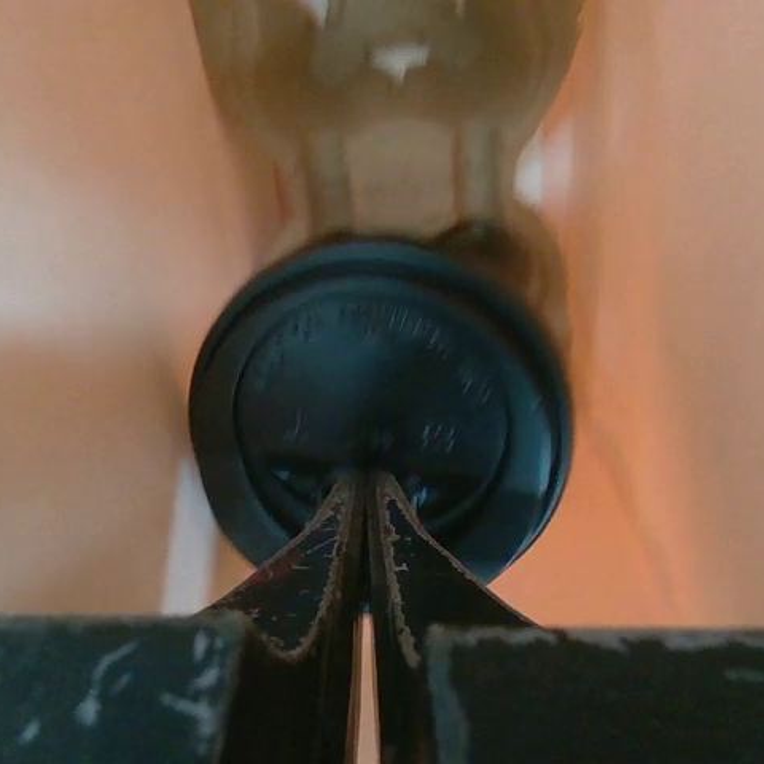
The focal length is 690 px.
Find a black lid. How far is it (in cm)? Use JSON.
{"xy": [378, 366], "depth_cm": 14.1}
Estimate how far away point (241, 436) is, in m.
0.151
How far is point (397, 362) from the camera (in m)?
0.141
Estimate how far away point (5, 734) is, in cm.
3.0
